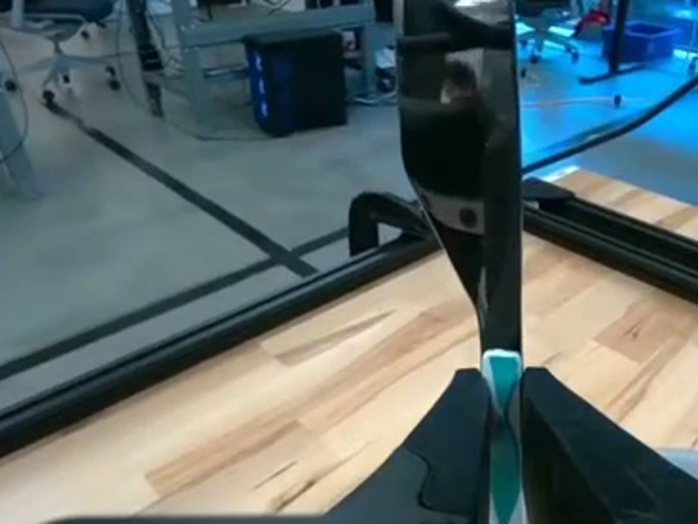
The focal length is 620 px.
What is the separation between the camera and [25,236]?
104.23 inches

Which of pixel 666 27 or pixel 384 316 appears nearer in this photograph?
pixel 384 316

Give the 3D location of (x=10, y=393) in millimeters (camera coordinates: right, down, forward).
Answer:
(-908, 363, 1822)

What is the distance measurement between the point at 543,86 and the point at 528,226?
4153mm

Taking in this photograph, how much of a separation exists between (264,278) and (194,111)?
1.701 metres

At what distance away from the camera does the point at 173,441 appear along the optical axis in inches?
15.97

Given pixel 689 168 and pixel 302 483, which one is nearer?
pixel 302 483

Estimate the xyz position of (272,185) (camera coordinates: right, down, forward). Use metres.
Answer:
(-0.342, -0.353, 2.978)

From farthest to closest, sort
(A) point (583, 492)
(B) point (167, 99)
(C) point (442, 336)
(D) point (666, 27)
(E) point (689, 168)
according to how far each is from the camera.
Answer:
(D) point (666, 27)
(B) point (167, 99)
(E) point (689, 168)
(C) point (442, 336)
(A) point (583, 492)

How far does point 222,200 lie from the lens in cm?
285.2

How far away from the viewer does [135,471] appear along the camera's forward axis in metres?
0.386

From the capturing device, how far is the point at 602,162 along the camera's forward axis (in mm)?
3095

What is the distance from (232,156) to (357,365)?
2.979 metres

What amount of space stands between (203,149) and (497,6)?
136.46 inches

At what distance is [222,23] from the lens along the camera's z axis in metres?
3.433

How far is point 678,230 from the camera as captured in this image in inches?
23.87

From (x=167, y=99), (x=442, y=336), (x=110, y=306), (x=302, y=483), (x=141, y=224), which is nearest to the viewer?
(x=302, y=483)

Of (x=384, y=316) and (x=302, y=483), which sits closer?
(x=302, y=483)

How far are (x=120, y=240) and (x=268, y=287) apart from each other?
728 mm

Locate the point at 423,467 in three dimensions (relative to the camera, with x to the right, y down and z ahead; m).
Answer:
(0.008, 0.023, 0.068)

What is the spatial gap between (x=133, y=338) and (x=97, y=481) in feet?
5.561

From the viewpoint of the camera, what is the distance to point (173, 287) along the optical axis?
225.1cm

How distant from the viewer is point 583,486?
63mm
